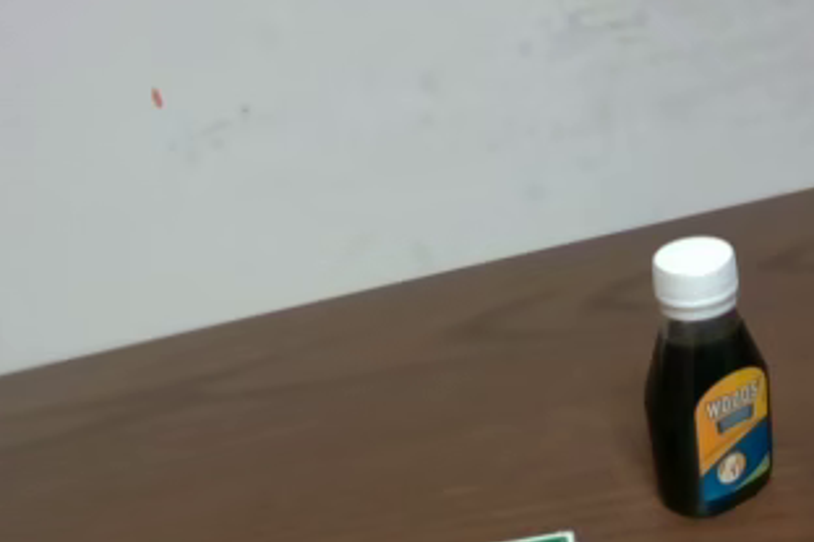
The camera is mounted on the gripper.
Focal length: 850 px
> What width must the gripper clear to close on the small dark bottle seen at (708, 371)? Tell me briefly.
The real width of the small dark bottle seen at (708, 371) is roughly 4.4 cm.
